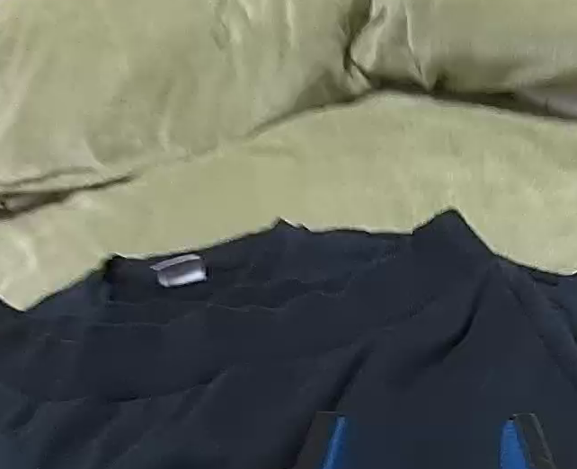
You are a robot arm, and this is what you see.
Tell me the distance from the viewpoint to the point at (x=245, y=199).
Approx. 47.4 cm.
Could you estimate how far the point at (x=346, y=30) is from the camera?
Approx. 51.9 cm.
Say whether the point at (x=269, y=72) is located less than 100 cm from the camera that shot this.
Yep.
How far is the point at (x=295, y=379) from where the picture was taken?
Approx. 28.6 cm.
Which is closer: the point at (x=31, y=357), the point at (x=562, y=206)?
The point at (x=562, y=206).
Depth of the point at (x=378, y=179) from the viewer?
Approx. 43.3 cm.
